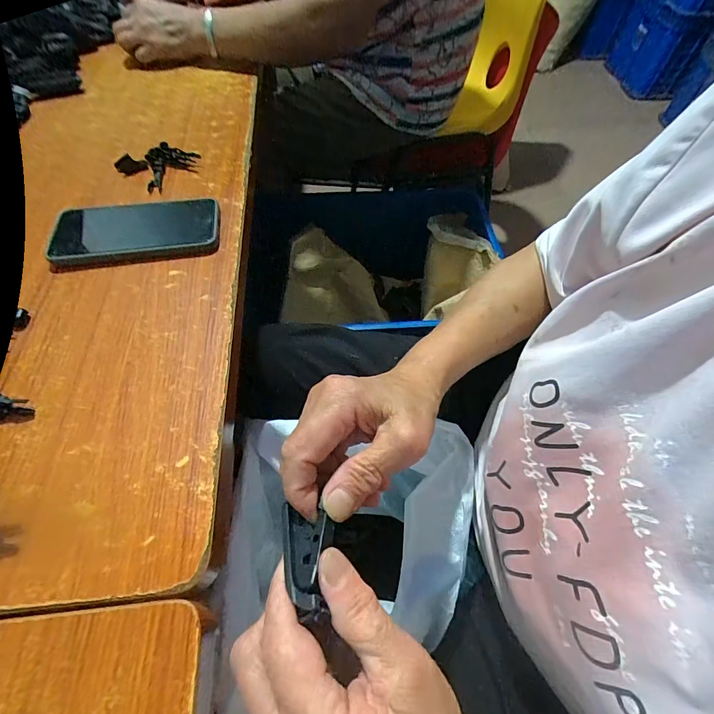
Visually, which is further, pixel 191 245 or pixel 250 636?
pixel 191 245

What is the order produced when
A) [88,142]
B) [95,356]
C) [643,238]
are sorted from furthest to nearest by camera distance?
[88,142]
[95,356]
[643,238]

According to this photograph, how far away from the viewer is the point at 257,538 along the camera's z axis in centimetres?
41.5

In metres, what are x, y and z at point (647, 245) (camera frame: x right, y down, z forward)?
(0.147, -0.056, 0.192)

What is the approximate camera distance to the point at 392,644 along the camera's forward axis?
6.69 inches

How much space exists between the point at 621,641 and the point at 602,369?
0.13m

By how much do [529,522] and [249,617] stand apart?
0.28m

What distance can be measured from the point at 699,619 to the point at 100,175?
2.095 ft

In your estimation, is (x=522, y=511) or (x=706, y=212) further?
(x=522, y=511)

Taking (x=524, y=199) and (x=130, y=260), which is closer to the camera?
(x=130, y=260)

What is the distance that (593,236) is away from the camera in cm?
25.2

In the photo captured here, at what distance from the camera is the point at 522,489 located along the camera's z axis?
0.25m

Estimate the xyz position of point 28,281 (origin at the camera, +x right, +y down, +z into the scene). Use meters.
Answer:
(-0.321, -0.074, 0.370)

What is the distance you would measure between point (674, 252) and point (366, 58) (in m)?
0.77

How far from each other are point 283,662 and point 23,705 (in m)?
0.17

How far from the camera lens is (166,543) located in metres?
0.24

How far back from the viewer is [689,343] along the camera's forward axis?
0.569ft

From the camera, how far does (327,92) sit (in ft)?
2.53

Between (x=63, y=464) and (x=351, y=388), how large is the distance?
0.734 ft

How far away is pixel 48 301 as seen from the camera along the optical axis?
35.7 cm

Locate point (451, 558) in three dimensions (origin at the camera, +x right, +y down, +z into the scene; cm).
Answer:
(8.2, 17.6, 33.0)

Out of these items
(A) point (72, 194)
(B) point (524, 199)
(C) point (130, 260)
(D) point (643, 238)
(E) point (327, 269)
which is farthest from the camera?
(B) point (524, 199)

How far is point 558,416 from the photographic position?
0.750 feet
